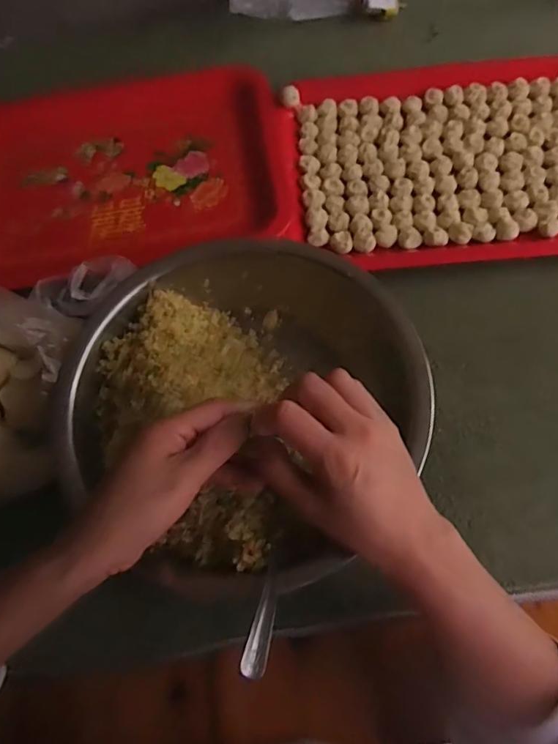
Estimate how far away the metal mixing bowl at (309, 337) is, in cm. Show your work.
Edge pixels: (52, 418), (434, 418)
Real span ≈ 31.5 cm
Apparent span = 434 - 52 = 382 px
Focal length ≈ 520 px
Depth = focal length × real span / apparent span = 520 × 31.5 / 382 = 42.9 cm
